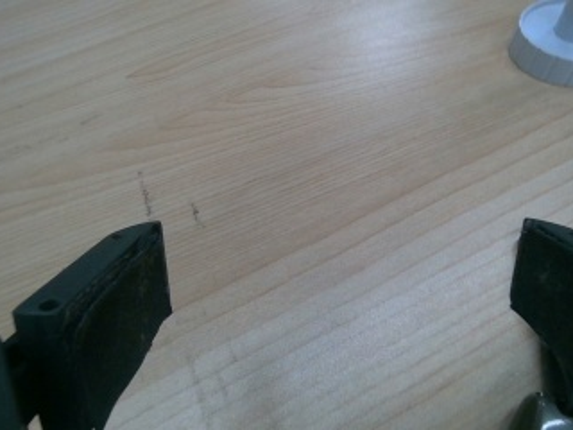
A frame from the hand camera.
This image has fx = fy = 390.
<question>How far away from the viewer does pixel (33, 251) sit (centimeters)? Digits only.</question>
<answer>19</answer>
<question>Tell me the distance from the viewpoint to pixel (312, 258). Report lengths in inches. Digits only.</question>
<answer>7</answer>
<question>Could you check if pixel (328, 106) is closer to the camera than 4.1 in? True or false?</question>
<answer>false</answer>
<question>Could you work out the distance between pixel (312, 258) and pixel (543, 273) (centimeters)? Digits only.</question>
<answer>9</answer>
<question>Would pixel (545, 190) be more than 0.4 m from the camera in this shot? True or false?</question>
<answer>false</answer>
